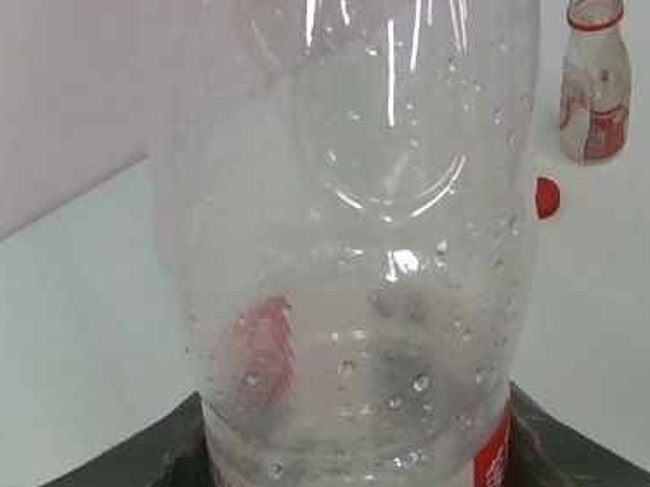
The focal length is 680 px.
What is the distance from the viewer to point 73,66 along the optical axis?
0.67 meters

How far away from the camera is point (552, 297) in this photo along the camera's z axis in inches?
19.79

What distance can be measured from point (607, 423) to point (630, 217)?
185mm

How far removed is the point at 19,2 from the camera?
61.4 centimetres

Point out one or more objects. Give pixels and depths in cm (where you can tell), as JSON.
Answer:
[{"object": "red cap", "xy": [550, 196], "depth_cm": 55.6}, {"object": "clear bottle", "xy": [349, 309]}]

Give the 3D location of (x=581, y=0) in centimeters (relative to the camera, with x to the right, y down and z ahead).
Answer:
(19.2, -18.1, 50.7)

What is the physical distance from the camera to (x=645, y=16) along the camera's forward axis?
27.40 inches

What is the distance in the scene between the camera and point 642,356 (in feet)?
1.49

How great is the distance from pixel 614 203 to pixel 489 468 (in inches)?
20.01

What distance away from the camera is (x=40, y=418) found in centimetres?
55.3

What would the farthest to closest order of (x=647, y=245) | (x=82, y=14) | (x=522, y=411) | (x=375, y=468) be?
1. (x=82, y=14)
2. (x=647, y=245)
3. (x=522, y=411)
4. (x=375, y=468)

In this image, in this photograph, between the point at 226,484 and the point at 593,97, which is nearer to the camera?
the point at 226,484

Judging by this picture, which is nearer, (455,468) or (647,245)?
(455,468)

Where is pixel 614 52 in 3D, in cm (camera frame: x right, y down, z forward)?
(21.9, -14.4, 50.8)

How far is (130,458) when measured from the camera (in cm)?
9.2

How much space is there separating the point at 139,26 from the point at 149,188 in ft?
0.51

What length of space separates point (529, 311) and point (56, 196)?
0.50m

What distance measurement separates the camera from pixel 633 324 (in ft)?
1.54
